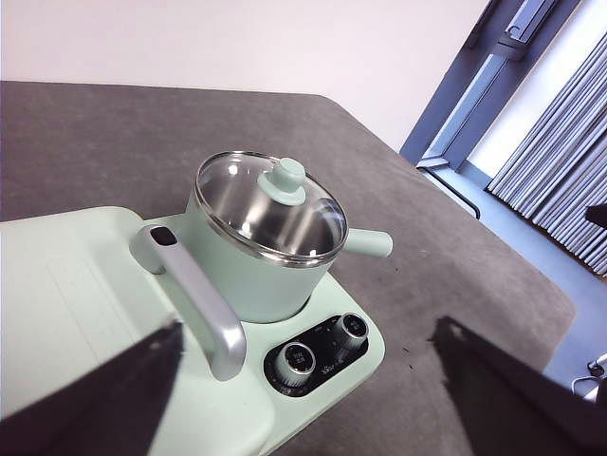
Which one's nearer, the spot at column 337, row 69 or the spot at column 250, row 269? spot at column 250, row 269
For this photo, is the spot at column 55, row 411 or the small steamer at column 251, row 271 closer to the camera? spot at column 55, row 411
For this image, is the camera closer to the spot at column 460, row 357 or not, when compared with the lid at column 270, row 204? yes
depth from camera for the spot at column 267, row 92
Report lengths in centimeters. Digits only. 101.1
